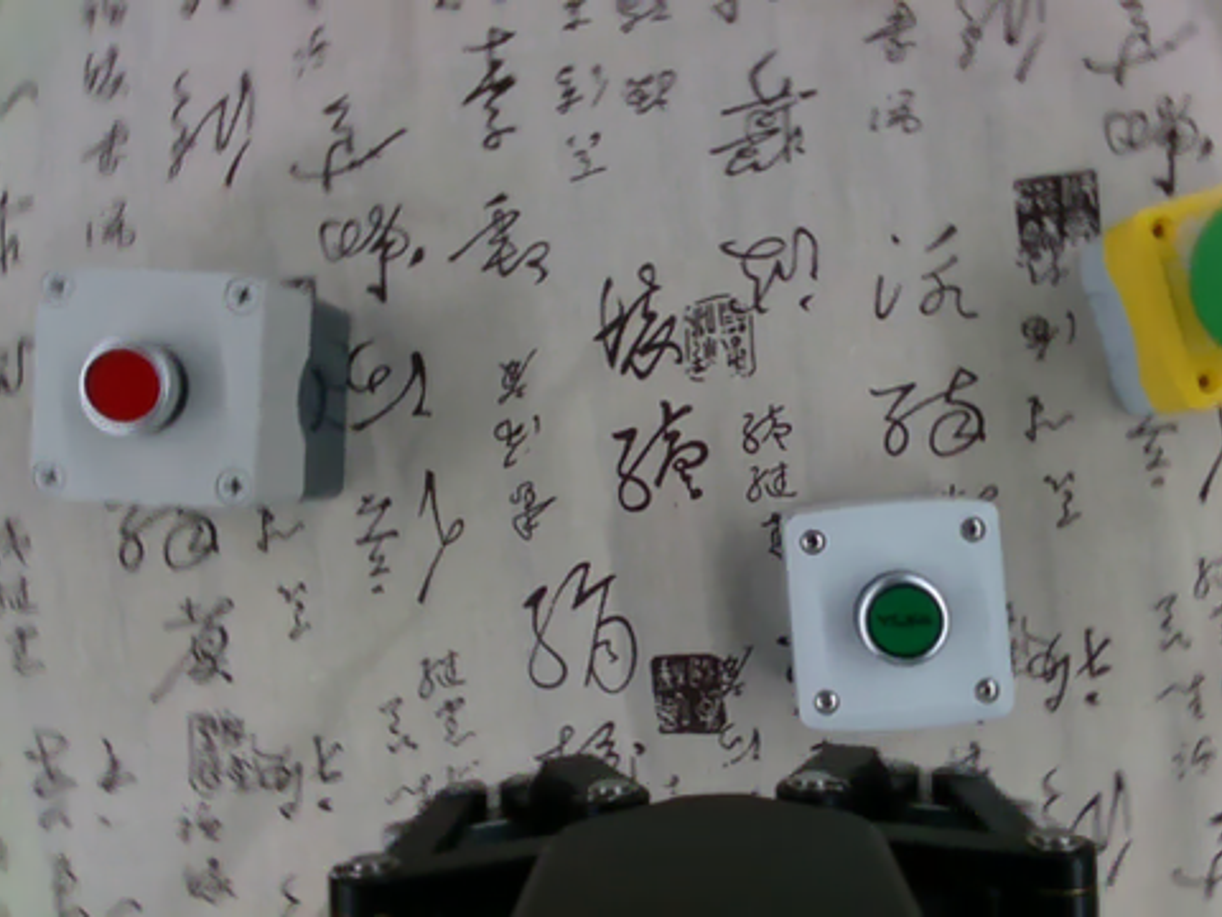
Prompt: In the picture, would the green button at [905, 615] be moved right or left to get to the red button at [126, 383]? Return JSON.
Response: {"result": "left"}

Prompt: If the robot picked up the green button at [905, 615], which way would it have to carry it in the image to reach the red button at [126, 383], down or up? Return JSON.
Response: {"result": "up"}

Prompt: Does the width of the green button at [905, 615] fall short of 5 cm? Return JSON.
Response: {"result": true}

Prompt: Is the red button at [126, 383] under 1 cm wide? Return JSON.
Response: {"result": false}

